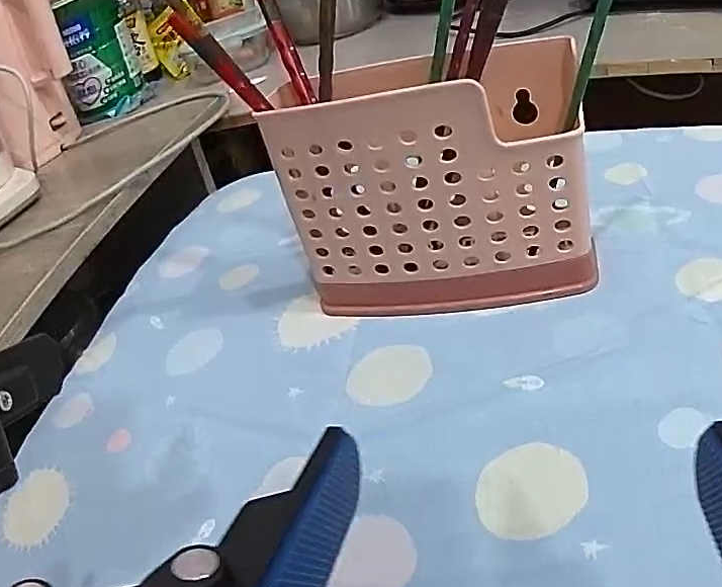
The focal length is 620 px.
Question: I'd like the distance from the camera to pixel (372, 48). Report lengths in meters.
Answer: 0.817 m

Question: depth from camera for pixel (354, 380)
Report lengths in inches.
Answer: 14.4 in

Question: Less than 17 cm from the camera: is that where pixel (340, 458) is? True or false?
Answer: true

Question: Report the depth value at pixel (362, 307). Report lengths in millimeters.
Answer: 414 mm

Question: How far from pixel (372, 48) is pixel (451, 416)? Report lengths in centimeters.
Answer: 63.7 cm

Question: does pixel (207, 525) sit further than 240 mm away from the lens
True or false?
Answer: true

